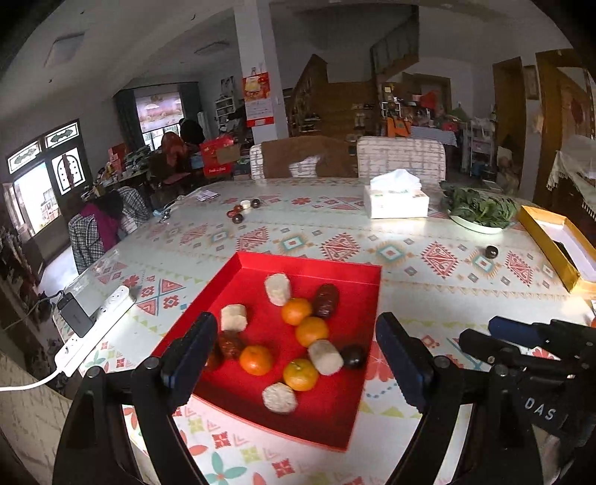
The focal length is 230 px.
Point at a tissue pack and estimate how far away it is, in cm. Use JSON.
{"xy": [381, 204], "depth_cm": 45.7}
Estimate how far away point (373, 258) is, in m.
0.373
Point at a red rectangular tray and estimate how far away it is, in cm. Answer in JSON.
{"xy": [323, 416], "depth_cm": 17.5}
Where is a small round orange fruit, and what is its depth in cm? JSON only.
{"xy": [297, 309], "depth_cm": 26.1}
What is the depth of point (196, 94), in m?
5.032
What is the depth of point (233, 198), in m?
0.725
